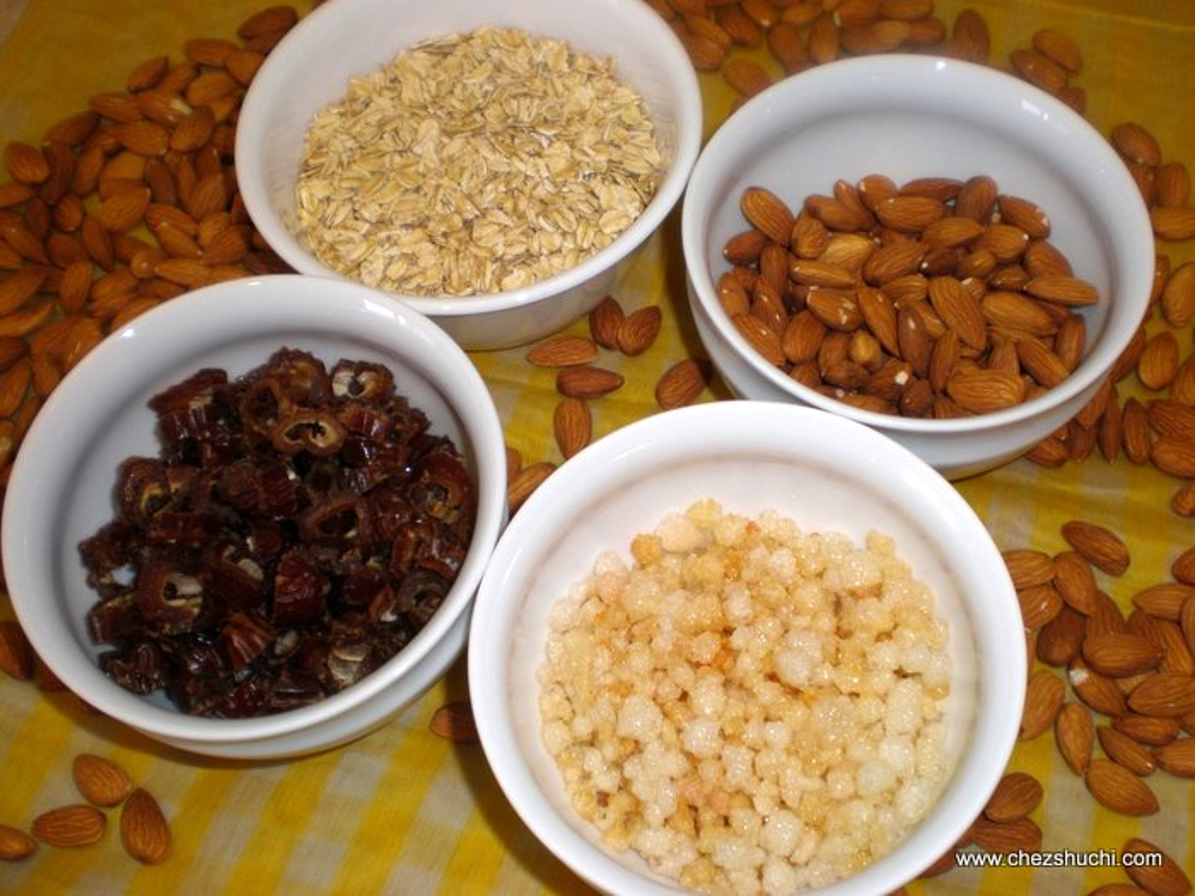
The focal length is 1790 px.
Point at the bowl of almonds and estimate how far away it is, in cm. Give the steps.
Position in the image: (917, 253)
Opposite edges: (685, 198), (1146, 308)
Apparent span = sqrt((1146 - 685)**2 + (308 - 198)**2) = 474 px
Physical span ~ 13.5 cm
Distance = focal length * physical span / apparent span = 1790 * 13.5 / 474 = 51.0 cm
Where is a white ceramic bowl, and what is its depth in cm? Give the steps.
Position in the image: (910, 147)
Opposite edges: (702, 151), (1149, 284)
Apparent span = sqrt((1149 - 702)**2 + (284 - 151)**2) = 466 px
Physical span ~ 13.3 cm
Distance = focal length * physical span / apparent span = 1790 * 13.3 / 466 = 51.1 cm
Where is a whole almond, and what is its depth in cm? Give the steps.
Position in the image: (985, 389)
Opposite edges: (946, 389), (1025, 391)
Apparent span = sqrt((1025 - 946)**2 + (391 - 389)**2) = 79 px
Physical span ~ 2.1 cm
Distance = focal length * physical span / apparent span = 1790 * 2.1 / 79 = 47.6 cm
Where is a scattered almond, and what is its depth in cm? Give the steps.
Position in the image: (144, 828)
Opposite edges: (134, 791), (154, 864)
Apparent span = sqrt((154 - 134)**2 + (864 - 791)**2) = 76 px
Physical span ~ 2.0 cm
Distance = focal length * physical span / apparent span = 1790 * 2.0 / 76 = 47.1 cm
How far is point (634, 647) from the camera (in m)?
0.448
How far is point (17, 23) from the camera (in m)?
0.598
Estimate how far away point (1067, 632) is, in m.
0.495
